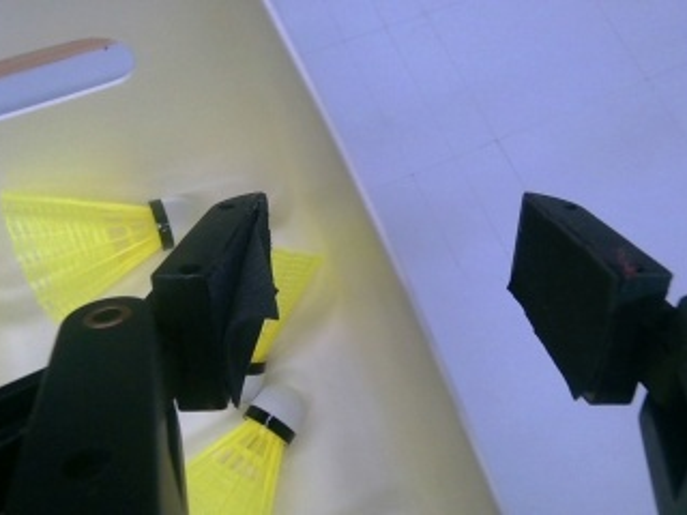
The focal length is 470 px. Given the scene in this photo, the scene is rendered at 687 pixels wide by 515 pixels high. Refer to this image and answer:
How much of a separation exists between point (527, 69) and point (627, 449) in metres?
0.24

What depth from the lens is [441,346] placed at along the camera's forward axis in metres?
0.26

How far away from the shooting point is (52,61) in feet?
0.58

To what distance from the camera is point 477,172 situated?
0.28 m

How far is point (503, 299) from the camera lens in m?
0.26

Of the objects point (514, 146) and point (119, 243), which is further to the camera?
point (514, 146)

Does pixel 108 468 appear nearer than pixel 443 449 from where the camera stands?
Yes

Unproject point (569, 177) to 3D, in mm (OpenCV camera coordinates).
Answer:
(143, -51, 285)

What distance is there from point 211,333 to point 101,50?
15.0cm

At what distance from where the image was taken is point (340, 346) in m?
0.25

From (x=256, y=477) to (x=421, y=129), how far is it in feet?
0.70

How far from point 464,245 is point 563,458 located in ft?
0.42

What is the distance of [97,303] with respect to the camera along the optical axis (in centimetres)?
7.9

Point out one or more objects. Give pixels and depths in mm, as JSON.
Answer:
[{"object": "tub", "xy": [368, 213], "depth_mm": 275}]

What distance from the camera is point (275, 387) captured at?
226mm

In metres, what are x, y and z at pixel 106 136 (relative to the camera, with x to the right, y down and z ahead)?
(-0.132, -0.068, 0.267)

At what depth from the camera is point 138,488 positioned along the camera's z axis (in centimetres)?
4.9

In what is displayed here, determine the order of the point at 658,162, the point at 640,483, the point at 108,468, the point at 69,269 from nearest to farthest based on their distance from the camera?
the point at 108,468 < the point at 69,269 < the point at 640,483 < the point at 658,162
